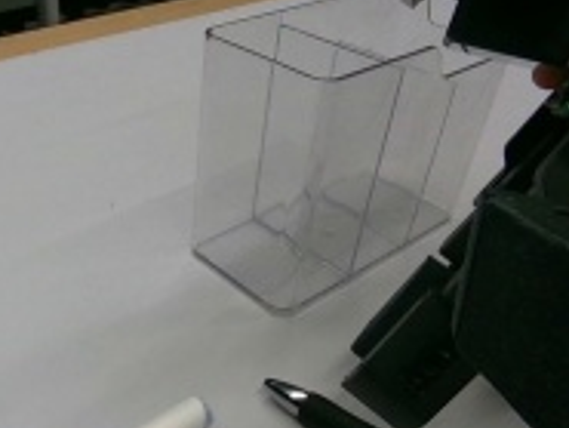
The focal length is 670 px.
- Distance from point (13, 260) to point (23, 201)? Measure in millimetres.
- About 49mm.
- Distance from point (143, 334) to point (41, 217)? Measure in millimetres.
- About 96mm.
- Distance from point (72, 343) to point (56, 177)? Measure in millimetres.
- About 127mm.
- distance from camera to point (103, 337)? Measure in millimetres.
- About 251mm.
- What distance separates point (72, 343) from the camera? Measure in millimetres.
- About 245mm.
- Less than 190mm from the camera: is that where point (56, 177) is?
- No.
